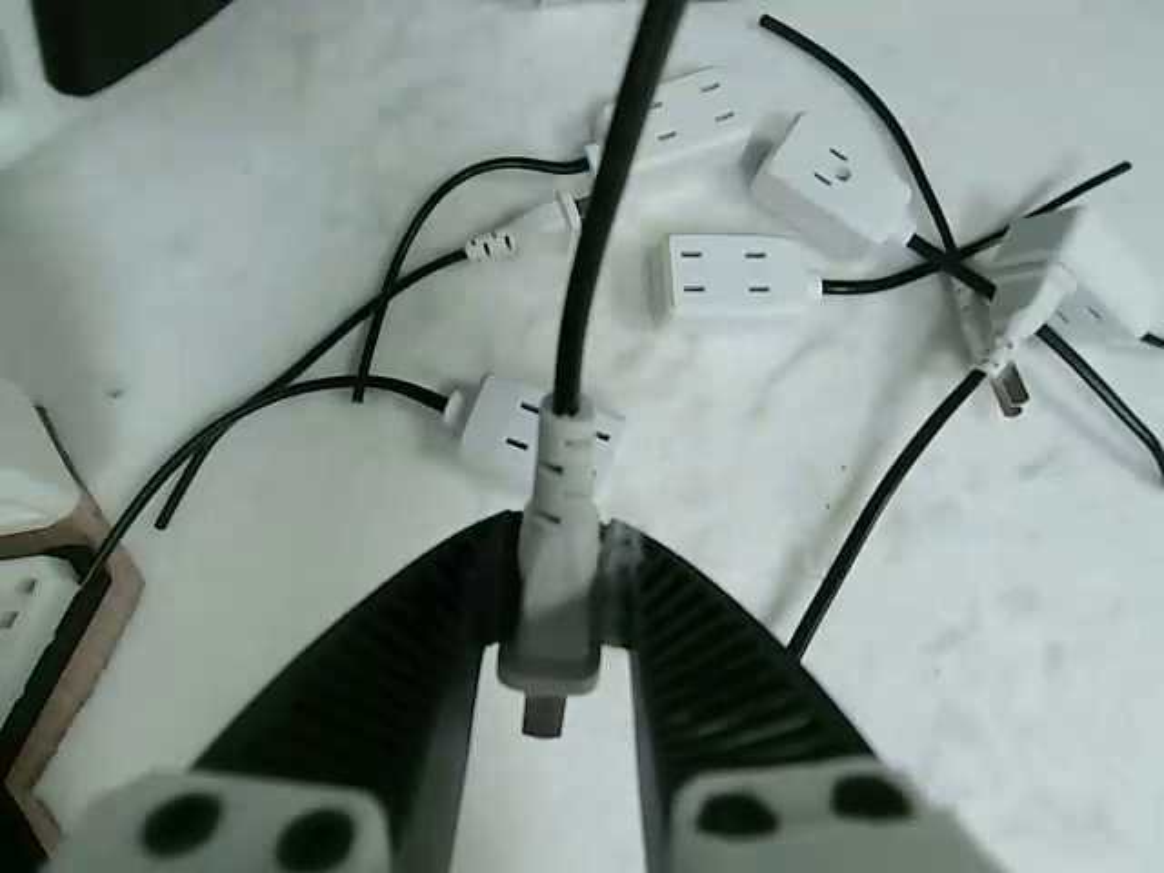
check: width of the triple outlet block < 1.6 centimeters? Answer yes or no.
No

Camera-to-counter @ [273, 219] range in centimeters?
28 centimeters

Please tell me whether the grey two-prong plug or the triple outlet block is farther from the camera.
The triple outlet block

